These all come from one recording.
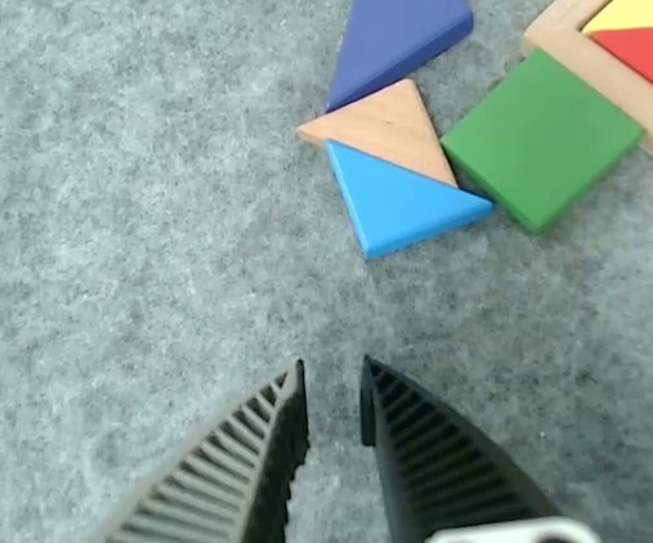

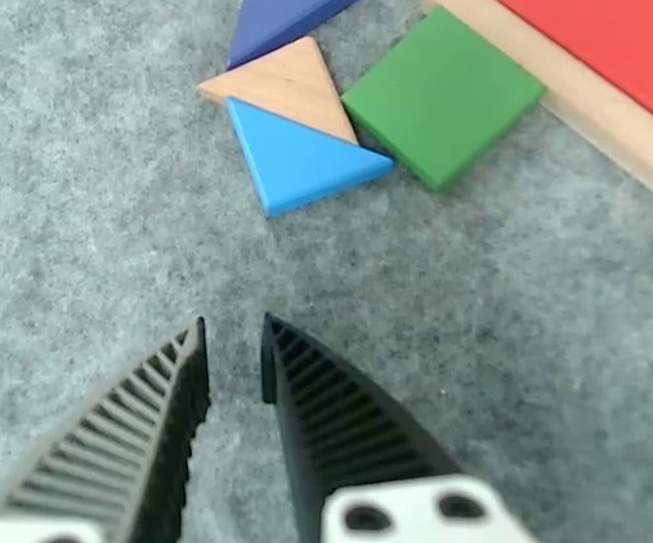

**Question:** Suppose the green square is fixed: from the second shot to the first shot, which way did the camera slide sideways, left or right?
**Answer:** left

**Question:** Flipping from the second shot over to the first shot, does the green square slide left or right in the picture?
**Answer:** right

